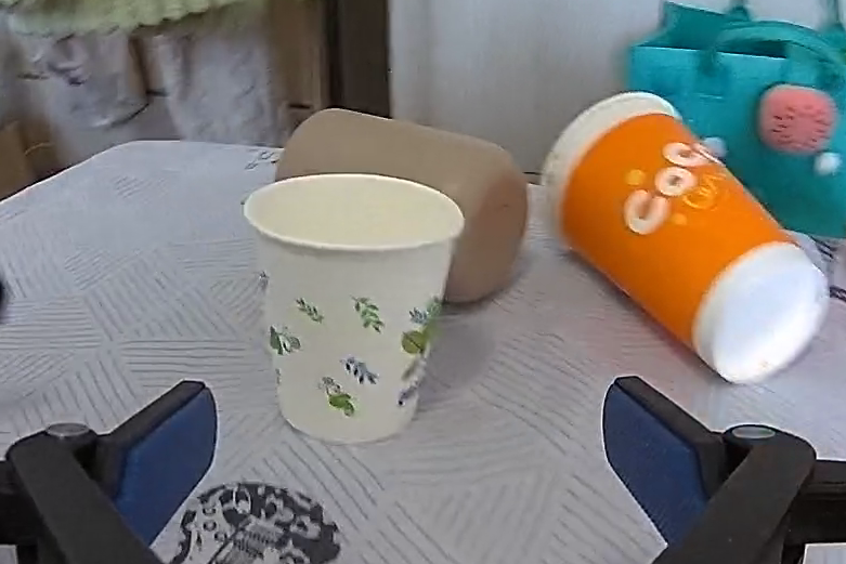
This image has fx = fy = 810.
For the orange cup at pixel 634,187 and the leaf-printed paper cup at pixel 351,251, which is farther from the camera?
the orange cup
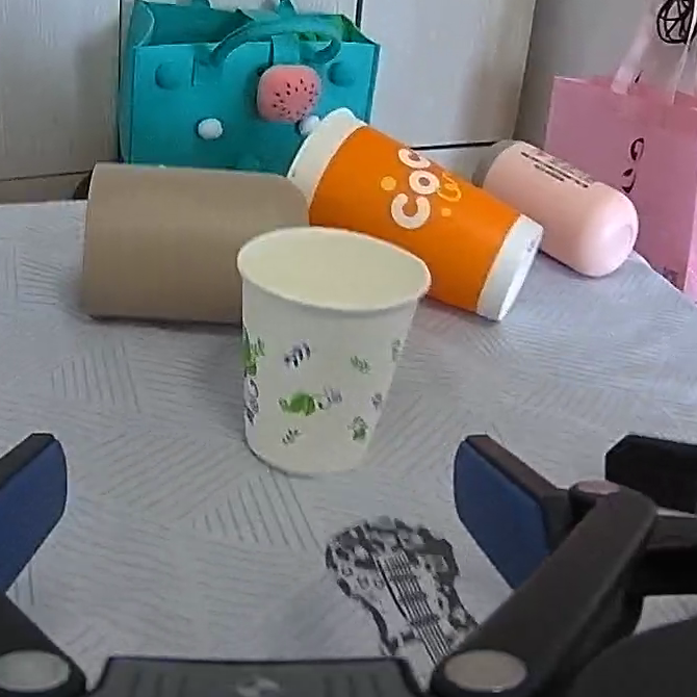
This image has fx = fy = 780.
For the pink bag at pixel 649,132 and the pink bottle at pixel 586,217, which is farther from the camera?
the pink bag
